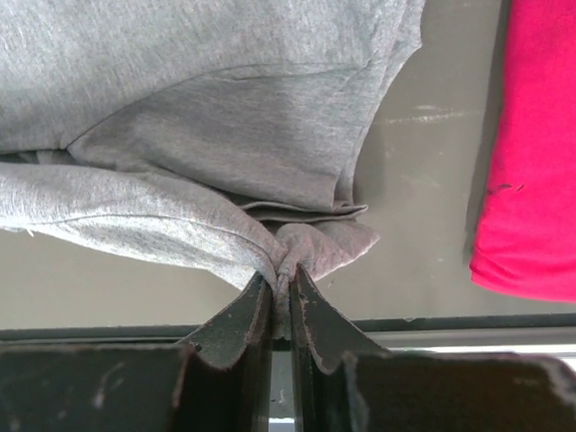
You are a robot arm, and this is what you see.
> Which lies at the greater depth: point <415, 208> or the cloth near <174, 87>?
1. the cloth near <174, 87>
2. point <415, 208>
2. point <415, 208>
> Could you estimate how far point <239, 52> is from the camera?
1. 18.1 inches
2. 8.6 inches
2. 8.6 inches
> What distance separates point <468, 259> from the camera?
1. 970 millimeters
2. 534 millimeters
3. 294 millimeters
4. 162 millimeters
3. 294 millimeters
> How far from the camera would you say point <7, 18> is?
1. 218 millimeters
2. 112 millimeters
1. 218 millimeters
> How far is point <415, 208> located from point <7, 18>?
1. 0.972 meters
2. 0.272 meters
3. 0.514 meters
2. 0.272 meters
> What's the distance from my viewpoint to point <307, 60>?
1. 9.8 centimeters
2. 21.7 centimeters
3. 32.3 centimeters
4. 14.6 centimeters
2. 21.7 centimeters
